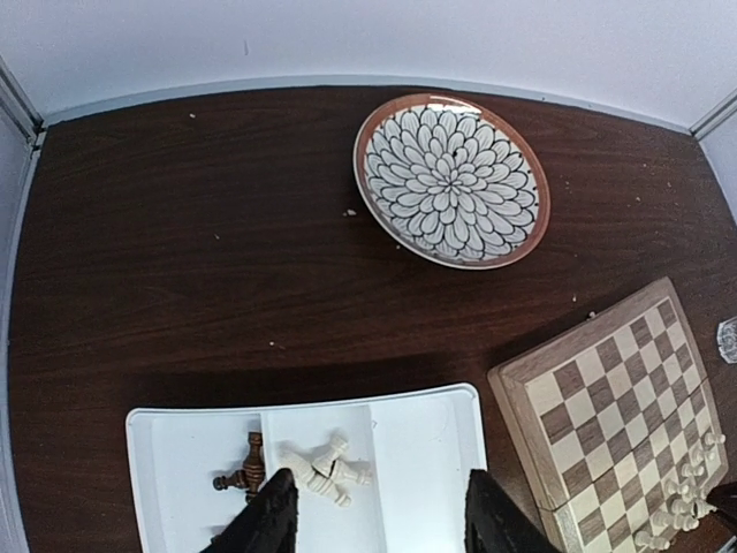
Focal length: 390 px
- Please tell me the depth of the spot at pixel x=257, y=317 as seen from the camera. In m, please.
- About 0.315 m.
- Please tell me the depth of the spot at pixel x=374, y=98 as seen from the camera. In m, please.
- About 0.417 m.
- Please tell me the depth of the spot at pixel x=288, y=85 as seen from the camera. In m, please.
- About 0.407 m.
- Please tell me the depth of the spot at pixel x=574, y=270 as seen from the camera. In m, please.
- About 0.394 m.
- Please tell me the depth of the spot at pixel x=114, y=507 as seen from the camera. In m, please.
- About 0.238 m.
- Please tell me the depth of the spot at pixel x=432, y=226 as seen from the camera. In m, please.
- About 0.363 m.
